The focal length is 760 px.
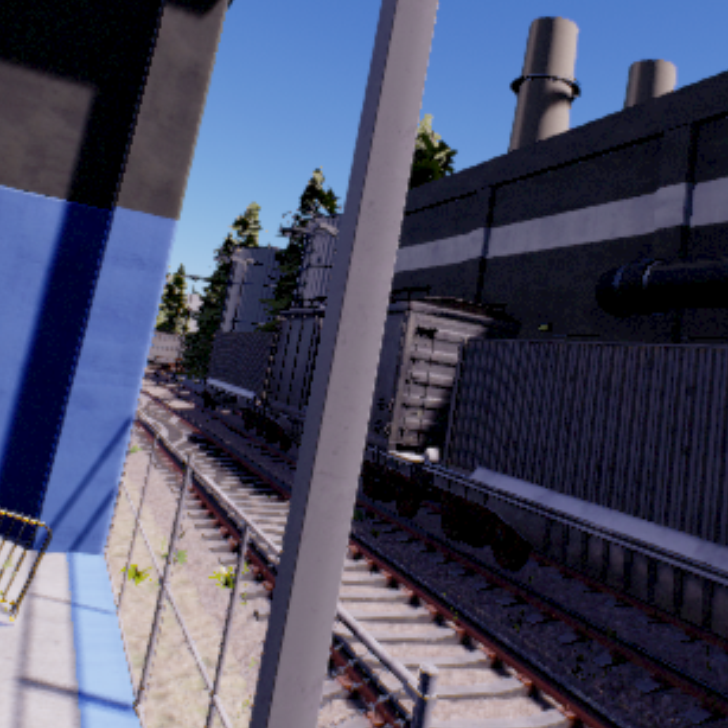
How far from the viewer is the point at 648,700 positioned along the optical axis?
30.4 feet

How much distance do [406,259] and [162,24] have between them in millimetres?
19892

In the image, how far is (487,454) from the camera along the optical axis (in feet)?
47.1

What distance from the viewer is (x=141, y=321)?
1196 centimetres

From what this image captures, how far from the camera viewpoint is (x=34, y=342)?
39.1 feet

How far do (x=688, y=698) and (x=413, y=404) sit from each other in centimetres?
926

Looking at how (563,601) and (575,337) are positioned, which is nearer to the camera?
(563,601)

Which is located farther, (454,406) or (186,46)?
(454,406)

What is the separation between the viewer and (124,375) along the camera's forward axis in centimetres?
1193

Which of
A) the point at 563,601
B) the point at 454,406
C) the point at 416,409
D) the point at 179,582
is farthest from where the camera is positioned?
the point at 416,409

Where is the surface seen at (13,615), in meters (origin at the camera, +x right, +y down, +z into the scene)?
(-3.65, 2.53, 8.89)

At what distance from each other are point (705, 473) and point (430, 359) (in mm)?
8595

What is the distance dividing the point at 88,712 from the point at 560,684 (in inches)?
179

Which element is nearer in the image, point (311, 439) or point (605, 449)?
point (311, 439)

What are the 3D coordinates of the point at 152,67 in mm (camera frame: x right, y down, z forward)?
(-3351, -4754, 11735)

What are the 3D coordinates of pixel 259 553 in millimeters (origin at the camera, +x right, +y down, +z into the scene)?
(-1494, 2684, 12062)

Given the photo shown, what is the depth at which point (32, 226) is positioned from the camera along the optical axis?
11767 mm

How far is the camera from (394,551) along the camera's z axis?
15.3 meters

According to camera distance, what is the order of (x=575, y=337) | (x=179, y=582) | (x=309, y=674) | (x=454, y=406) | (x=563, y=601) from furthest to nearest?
1. (x=575, y=337)
2. (x=454, y=406)
3. (x=563, y=601)
4. (x=179, y=582)
5. (x=309, y=674)

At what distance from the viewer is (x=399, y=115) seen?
2.77 m

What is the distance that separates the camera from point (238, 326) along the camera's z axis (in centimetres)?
6298

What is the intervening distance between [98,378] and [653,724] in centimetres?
853

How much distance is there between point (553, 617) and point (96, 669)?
650 centimetres
